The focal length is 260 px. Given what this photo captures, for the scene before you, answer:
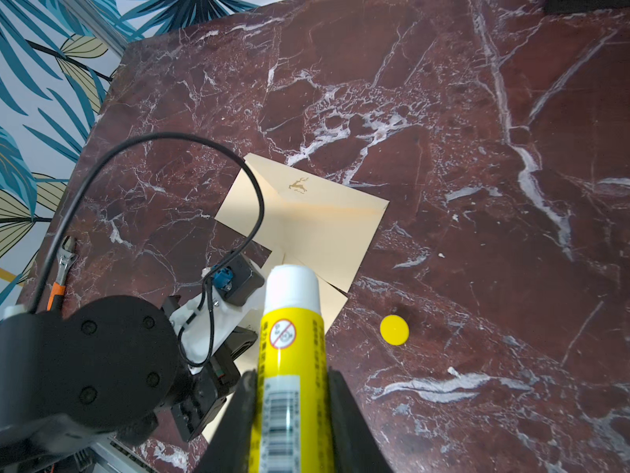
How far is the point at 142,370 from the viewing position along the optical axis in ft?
0.41

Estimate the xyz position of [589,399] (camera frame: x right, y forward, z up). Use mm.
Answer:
(211, 231, -118)

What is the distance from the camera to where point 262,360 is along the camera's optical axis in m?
0.09

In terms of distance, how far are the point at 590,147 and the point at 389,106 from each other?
197mm

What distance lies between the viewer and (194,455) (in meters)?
0.30

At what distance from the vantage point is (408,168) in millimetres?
323

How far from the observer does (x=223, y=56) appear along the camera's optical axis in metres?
0.49

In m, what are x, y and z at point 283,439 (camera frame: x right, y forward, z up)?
(-0.008, 0.066, -0.047)

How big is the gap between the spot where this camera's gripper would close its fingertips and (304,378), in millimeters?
17

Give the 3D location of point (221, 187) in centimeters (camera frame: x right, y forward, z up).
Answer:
(-14.8, 40.0, 7.1)

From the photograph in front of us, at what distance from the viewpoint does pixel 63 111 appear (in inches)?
22.11

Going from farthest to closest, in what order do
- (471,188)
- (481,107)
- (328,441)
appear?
1. (481,107)
2. (471,188)
3. (328,441)

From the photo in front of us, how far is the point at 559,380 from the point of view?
9.36 inches

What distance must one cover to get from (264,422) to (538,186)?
1.062ft

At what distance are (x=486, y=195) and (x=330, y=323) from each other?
0.672 ft

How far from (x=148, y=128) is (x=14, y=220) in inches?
13.70

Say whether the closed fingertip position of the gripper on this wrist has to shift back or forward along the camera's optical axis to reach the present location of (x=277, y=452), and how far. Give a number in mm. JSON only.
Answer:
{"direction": "back", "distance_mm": 33}

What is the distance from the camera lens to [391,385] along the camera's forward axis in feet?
0.88

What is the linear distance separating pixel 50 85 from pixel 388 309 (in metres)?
0.81

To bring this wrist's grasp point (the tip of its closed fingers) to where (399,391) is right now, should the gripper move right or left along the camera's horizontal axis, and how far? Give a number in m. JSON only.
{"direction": "right", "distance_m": 0.087}

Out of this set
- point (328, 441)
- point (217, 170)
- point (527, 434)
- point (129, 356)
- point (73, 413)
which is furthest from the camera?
point (217, 170)

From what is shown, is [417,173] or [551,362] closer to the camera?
[551,362]

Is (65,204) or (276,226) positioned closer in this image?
(276,226)

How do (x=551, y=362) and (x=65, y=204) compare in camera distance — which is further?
(x=65, y=204)

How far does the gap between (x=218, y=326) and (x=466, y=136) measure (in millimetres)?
316

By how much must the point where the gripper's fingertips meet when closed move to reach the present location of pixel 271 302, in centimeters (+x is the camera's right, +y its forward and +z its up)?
(-0.9, 0.7, 2.6)

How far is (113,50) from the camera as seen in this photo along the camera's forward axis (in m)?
0.65
